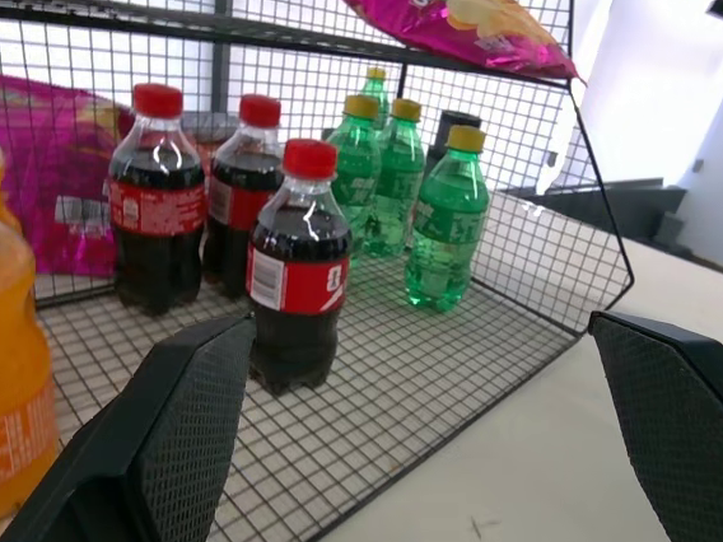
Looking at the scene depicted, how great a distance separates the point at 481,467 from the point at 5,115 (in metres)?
0.445

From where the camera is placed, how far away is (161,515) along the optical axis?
0.206 feet

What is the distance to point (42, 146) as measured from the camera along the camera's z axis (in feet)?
1.321

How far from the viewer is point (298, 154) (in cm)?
26.7

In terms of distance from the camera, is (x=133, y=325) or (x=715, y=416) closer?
(x=715, y=416)

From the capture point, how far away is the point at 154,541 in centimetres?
6.3

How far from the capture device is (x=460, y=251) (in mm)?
413

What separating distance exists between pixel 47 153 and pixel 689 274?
74.8 centimetres

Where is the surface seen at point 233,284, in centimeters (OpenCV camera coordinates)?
(-9.9, 1.1, 39.5)

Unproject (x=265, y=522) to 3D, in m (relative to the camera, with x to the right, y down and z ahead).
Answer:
(-0.045, 0.119, 0.235)

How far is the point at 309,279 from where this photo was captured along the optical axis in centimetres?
27.8

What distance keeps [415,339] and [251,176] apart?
176mm

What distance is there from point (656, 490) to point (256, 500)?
0.208 metres

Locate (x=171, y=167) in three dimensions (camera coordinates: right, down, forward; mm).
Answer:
(-120, -65, 321)

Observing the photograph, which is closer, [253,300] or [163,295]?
[253,300]

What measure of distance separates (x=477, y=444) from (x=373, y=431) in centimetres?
6.5

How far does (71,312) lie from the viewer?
1.153 feet

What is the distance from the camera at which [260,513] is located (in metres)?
0.239

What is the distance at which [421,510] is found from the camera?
255 mm

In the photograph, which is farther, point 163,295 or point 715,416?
point 163,295

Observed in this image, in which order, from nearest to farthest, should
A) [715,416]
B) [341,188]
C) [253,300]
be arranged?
[715,416], [253,300], [341,188]

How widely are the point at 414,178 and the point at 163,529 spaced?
17.54 inches

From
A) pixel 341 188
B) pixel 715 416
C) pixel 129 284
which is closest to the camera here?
pixel 715 416
